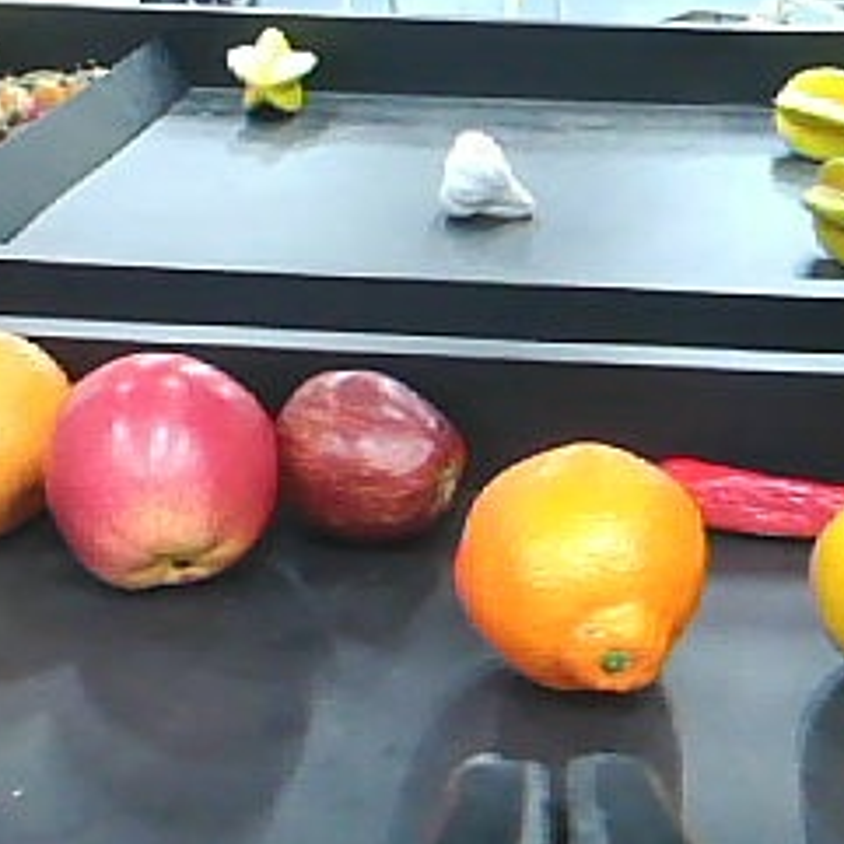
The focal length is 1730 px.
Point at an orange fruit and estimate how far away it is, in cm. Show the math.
Pixel: (579, 572)
Opposite edges: (525, 673), (633, 456)
Size in pixels = sqrt((633 - 525)^2 + (673 - 456)^2) = 242 px
Actual size ≈ 8.8 cm
Distance from the camera = focal length * actual size / size in pixels = 1730 * 8.8 / 242 = 62.9 cm
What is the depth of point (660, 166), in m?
1.335
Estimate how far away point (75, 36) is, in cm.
152.0
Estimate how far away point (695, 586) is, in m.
0.632
